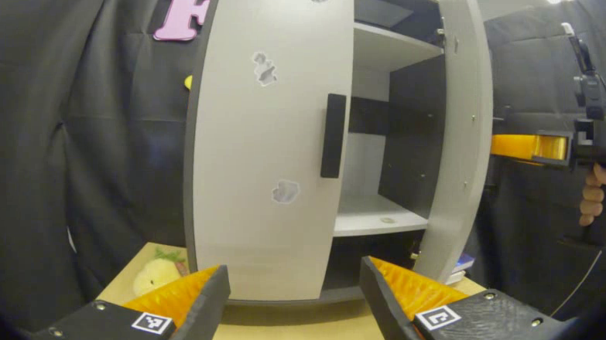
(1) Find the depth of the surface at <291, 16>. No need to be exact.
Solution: Roughly 36 cm.
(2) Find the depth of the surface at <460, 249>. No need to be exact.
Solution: Roughly 43 cm.
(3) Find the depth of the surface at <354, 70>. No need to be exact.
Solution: Roughly 71 cm.
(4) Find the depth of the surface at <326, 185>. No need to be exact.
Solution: Roughly 44 cm.
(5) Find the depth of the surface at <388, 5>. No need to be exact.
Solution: Roughly 51 cm.
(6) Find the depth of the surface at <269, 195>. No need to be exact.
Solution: Roughly 43 cm.
